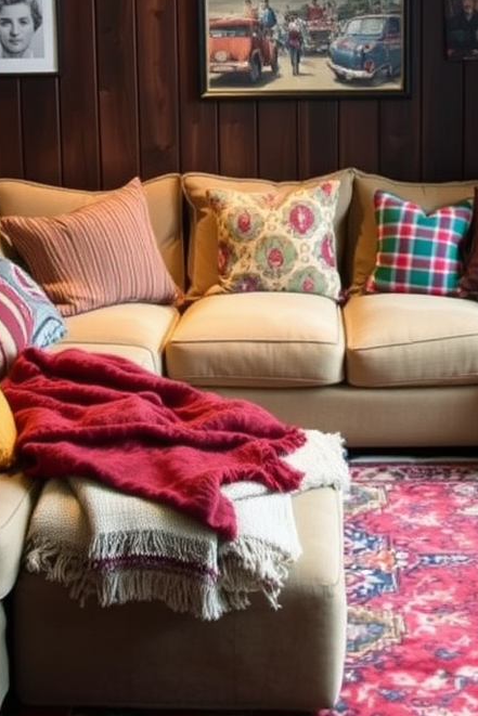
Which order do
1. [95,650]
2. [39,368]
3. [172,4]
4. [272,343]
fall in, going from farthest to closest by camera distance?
[172,4] > [272,343] > [39,368] > [95,650]

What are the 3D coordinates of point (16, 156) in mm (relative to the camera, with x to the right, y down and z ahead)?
(-890, -807, 4577)

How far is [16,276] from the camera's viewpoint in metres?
3.51

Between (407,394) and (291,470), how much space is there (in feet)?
3.75

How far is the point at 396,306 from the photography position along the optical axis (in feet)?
12.7

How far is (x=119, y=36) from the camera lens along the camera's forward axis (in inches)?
174

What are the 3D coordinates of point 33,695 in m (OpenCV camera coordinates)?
(-0.42, 0.69, 2.54)

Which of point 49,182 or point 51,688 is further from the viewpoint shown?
point 49,182

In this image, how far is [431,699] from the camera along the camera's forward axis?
8.31 ft

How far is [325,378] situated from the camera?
12.0 feet

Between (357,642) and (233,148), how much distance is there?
232 cm

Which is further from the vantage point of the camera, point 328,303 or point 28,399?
point 328,303

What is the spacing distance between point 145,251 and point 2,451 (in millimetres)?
1619

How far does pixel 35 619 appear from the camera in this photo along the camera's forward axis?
2484mm

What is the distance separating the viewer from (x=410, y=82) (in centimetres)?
440

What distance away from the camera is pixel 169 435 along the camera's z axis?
2714 millimetres

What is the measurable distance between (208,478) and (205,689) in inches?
16.7

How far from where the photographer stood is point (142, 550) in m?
2.41

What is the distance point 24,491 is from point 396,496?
1.31 meters

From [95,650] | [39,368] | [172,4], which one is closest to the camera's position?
[95,650]

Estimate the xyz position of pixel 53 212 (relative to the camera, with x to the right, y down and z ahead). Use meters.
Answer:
(-0.69, -0.55, 4.31)

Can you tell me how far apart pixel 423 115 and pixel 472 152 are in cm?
25
